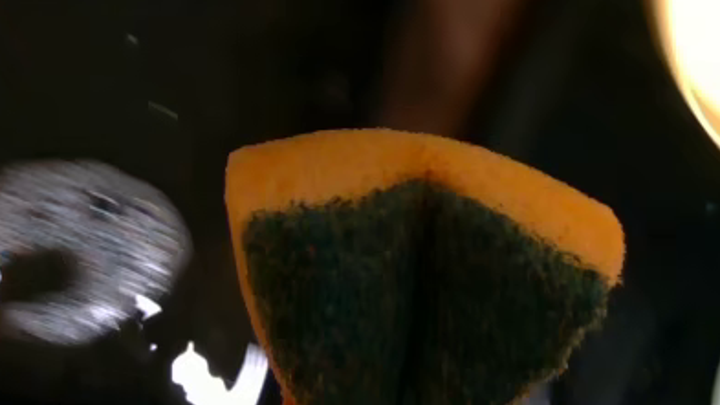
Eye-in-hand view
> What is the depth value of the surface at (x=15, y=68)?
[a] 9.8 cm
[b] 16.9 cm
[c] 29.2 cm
b
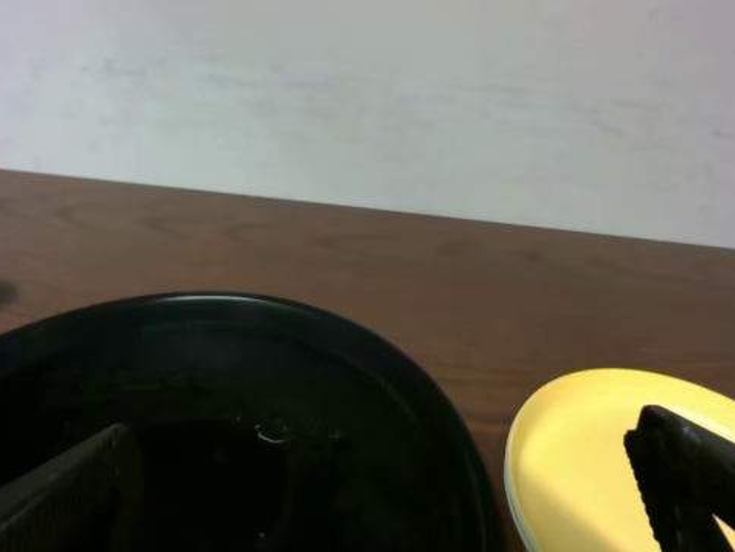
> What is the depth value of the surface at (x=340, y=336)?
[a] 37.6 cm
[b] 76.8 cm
a
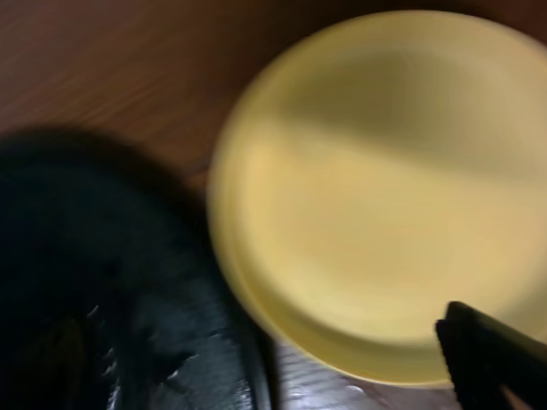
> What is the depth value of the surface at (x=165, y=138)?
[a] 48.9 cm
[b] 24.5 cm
b
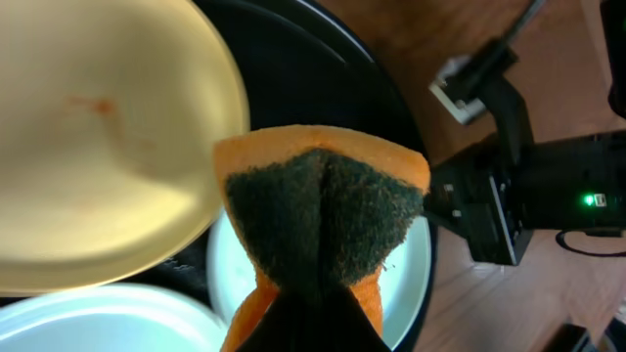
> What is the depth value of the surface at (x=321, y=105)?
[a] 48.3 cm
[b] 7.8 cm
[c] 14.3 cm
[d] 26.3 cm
d
